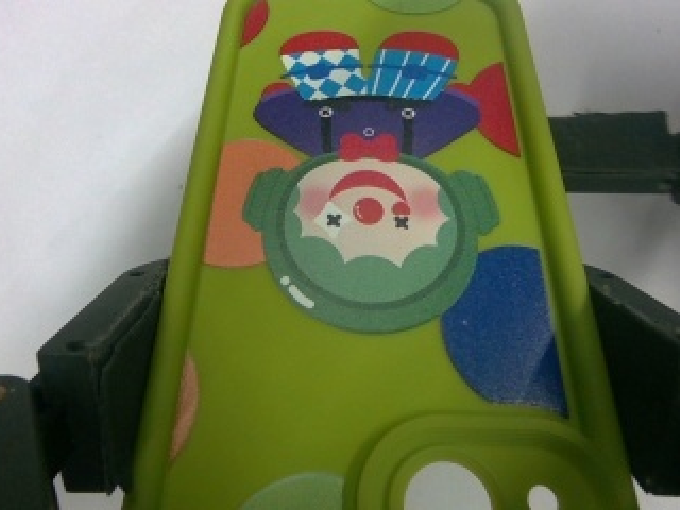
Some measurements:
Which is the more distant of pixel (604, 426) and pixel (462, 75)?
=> pixel (462, 75)
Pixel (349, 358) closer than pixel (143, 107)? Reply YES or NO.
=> YES
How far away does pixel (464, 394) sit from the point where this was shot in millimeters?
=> approximately 69mm
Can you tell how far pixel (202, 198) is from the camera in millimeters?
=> approximately 81mm
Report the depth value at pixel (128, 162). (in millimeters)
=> approximately 177mm
